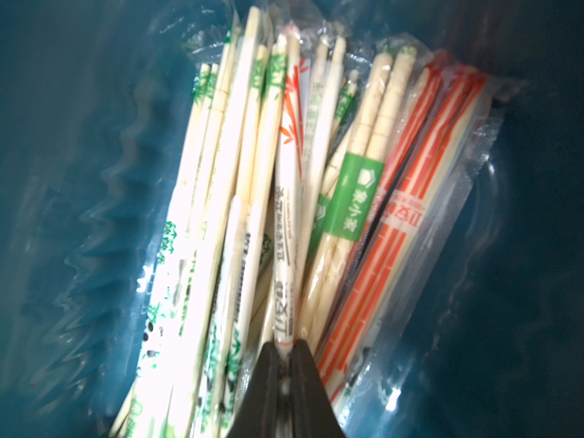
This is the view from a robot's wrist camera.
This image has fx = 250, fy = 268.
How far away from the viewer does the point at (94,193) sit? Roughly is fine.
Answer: 0.09 metres.
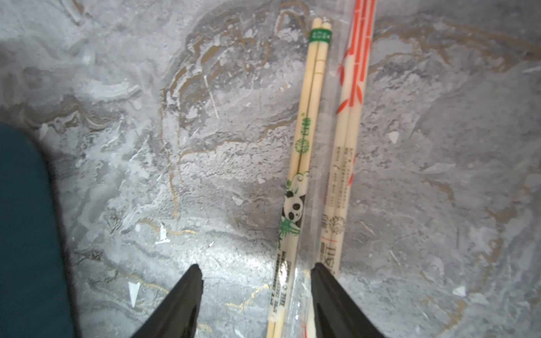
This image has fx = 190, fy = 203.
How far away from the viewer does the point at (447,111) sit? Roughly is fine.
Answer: 0.11 metres.
